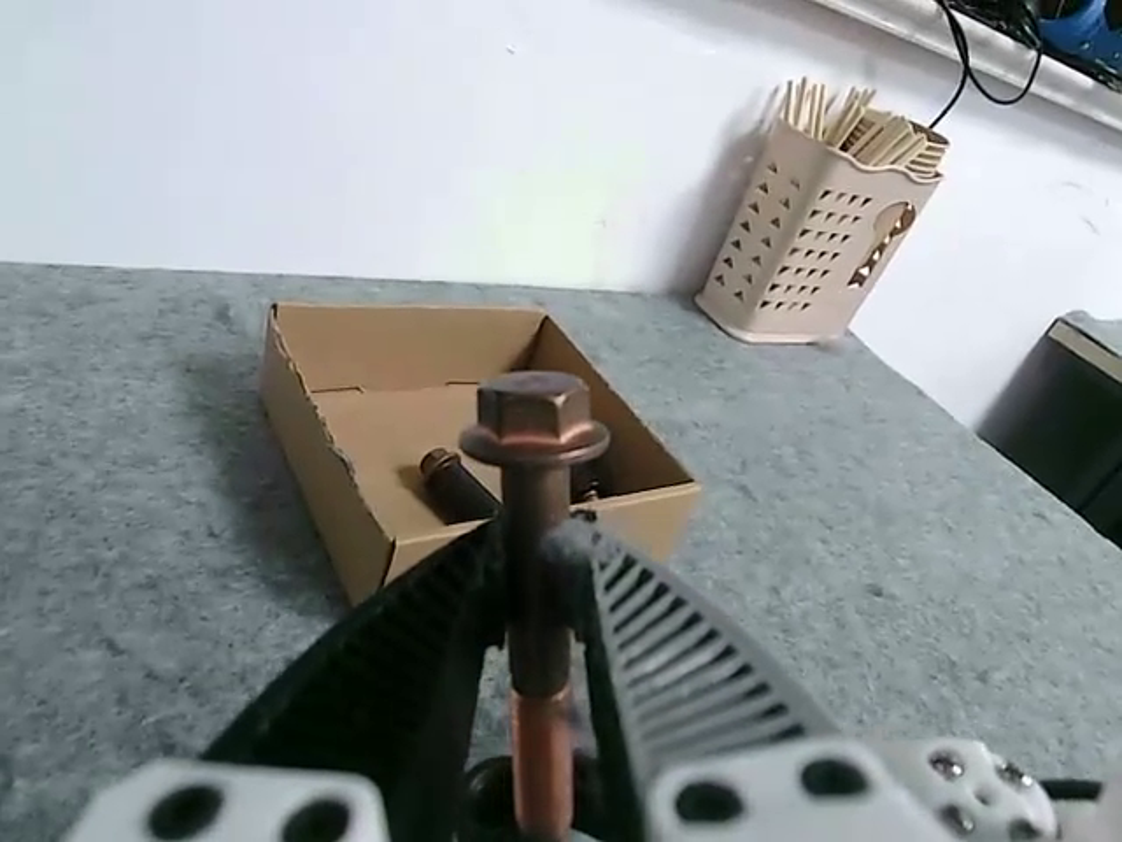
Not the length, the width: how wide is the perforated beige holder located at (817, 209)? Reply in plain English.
About 129 mm.
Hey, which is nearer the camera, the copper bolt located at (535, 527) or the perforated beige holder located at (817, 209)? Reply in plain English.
That's the copper bolt.
